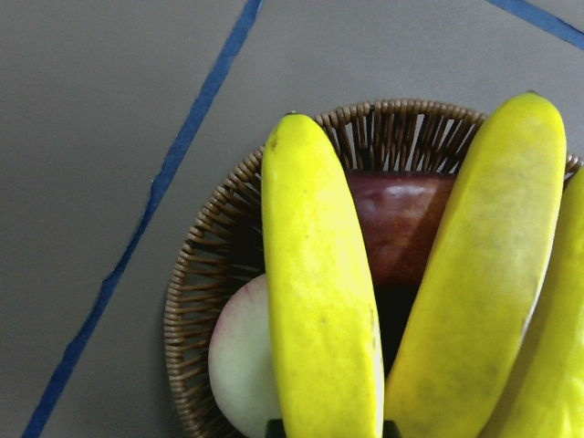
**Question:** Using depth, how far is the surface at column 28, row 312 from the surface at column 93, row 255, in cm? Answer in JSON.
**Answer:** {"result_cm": 5.4}

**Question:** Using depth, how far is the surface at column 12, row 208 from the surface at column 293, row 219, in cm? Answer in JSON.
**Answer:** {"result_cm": 21.1}

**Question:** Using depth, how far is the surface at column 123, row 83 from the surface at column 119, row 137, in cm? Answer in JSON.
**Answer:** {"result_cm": 3.3}

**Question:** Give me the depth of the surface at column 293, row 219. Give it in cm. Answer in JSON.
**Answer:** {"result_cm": 13.9}

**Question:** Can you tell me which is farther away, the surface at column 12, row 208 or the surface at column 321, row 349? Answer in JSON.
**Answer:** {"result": "surface at column 12, row 208"}

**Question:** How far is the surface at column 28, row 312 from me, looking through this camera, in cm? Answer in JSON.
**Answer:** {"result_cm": 26.0}

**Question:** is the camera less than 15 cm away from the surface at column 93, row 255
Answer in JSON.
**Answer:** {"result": false}

